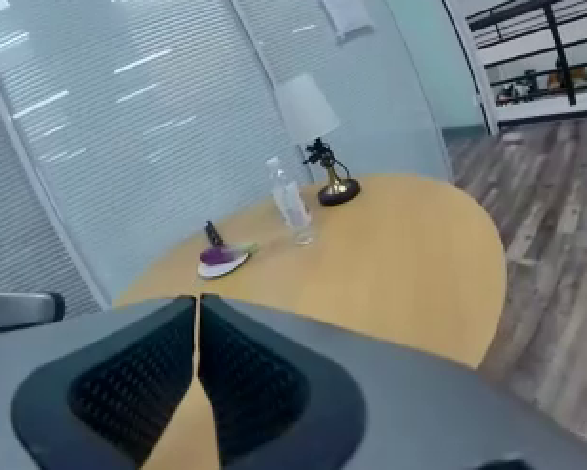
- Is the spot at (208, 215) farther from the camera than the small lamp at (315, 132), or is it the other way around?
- the spot at (208, 215)
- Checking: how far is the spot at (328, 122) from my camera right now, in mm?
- 769 millimeters
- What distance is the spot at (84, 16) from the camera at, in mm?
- 711 millimeters
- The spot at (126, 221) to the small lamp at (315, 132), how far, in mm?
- 782 millimeters
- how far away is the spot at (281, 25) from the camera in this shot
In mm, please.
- 1185 millimeters
